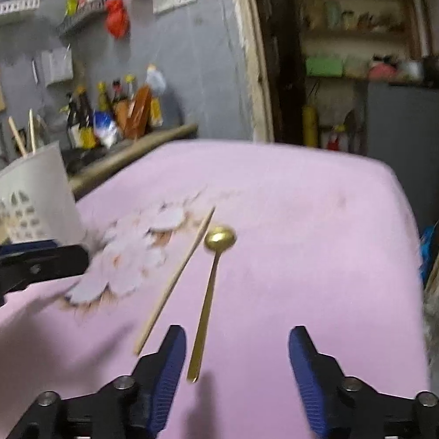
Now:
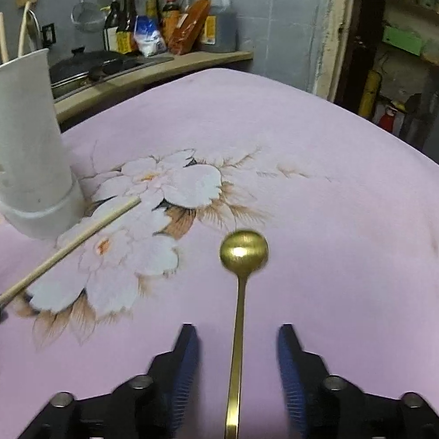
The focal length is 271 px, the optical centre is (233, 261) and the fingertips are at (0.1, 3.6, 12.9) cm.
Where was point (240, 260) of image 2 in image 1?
[217, 243]
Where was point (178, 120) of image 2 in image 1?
[147, 184]
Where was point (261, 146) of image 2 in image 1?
[208, 184]
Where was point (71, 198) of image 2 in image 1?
[87, 241]
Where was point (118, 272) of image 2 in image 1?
[128, 271]
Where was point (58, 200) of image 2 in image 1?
[79, 240]
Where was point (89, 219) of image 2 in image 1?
[103, 250]
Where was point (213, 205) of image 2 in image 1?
[182, 225]
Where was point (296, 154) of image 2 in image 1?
[233, 182]
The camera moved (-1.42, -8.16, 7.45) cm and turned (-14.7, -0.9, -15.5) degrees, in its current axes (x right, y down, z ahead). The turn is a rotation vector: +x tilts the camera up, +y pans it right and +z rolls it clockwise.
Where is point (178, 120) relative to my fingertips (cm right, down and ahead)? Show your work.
Match in image 1: (147, 184)
Lens distortion: too large to triangulate
Depth by eye ≈ 26.8 cm
Right of the camera ≈ -6.1 cm
Down from the camera ≈ -15.8 cm
From the fingertips = (right, down, depth) − fingertips = (-6.1, -15.8, 26.8) − (0.1, 3.6, 12.9) = (-6.2, -19.4, 13.9) cm
Between the fingers? no
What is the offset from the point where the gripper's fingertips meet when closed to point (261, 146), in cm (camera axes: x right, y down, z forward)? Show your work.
Match in image 1: (208, 184)
Lens distortion: too large to triangulate
Depth by eye ≈ 23.5 cm
Right of the camera ≈ 2.6 cm
Down from the camera ≈ -10.8 cm
From the fingertips = (right, down, depth) − fingertips = (2.6, -10.8, 23.5) − (0.1, 3.6, 12.9) = (2.5, -14.4, 10.6) cm
Between the fingers? no
